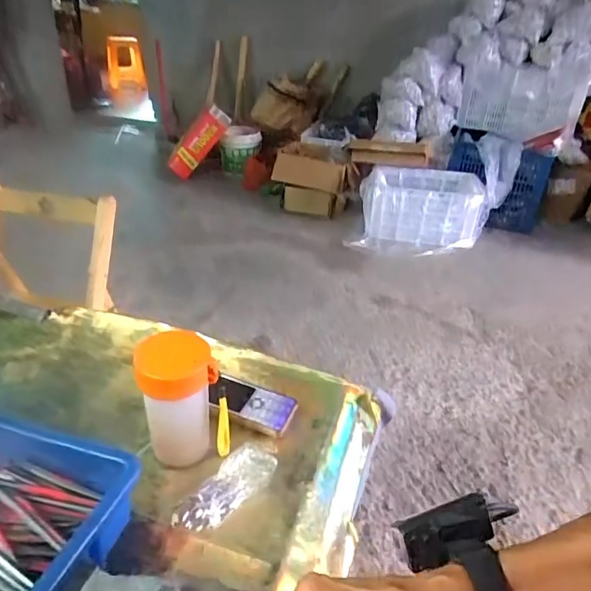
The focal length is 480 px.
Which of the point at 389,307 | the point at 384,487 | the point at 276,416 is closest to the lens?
the point at 276,416

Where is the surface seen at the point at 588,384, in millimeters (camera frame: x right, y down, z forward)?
(867, 263, 1422)

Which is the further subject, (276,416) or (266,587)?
(276,416)

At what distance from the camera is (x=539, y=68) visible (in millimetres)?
2161

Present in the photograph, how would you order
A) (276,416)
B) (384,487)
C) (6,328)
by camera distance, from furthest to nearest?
(384,487)
(6,328)
(276,416)

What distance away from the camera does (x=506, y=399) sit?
1.38 m

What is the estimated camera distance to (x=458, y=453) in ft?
3.96

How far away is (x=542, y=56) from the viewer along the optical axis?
2.13m

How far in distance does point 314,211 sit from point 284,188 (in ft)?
0.64

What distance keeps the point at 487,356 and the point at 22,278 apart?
4.476ft

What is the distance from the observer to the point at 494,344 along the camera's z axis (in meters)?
1.58

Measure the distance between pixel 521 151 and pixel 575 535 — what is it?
215.3 cm

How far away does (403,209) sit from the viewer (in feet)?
7.21

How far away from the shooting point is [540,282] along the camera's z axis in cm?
183.3

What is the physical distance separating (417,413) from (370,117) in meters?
1.74

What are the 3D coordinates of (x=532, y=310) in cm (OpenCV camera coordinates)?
(84.0, 5.4, 169.5)

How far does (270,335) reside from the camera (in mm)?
1527

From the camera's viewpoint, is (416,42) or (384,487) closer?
(384,487)

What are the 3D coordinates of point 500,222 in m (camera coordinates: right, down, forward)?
(0.948, -0.337, 2.207)

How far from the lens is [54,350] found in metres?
0.64

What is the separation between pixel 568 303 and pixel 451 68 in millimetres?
1390

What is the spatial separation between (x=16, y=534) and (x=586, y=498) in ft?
3.86

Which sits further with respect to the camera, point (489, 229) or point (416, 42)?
point (416, 42)
